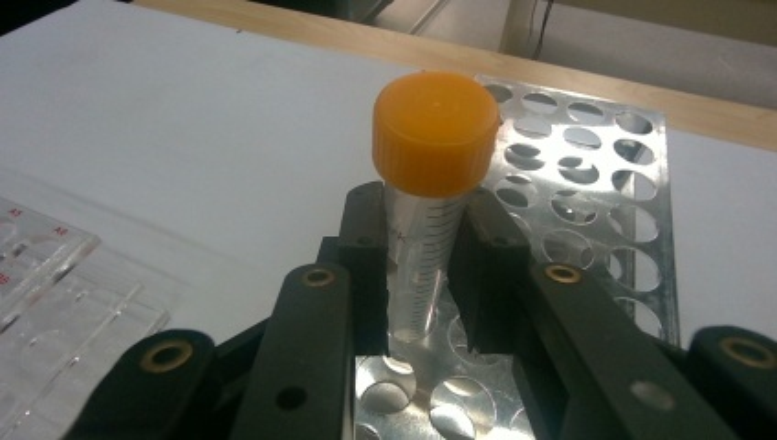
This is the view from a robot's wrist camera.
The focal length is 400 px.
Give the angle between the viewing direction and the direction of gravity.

39 deg

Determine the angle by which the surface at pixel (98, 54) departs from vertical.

90 deg

